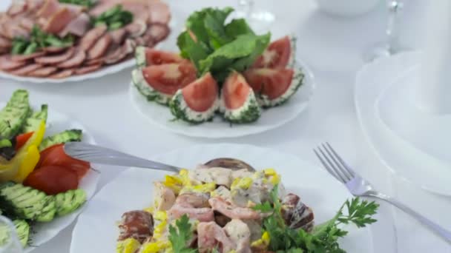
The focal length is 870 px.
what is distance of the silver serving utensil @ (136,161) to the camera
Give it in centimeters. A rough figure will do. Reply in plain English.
The silver serving utensil @ (136,161) is at a depth of 88 centimeters.
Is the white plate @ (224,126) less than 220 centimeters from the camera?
yes
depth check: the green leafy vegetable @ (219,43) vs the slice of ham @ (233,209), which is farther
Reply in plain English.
Between the green leafy vegetable @ (219,43) and the slice of ham @ (233,209), the one lying at greater depth is the green leafy vegetable.
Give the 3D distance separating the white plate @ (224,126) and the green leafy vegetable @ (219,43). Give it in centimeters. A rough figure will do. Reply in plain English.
The real-world distance between the white plate @ (224,126) and the green leafy vegetable @ (219,43) is approximately 10 centimeters.
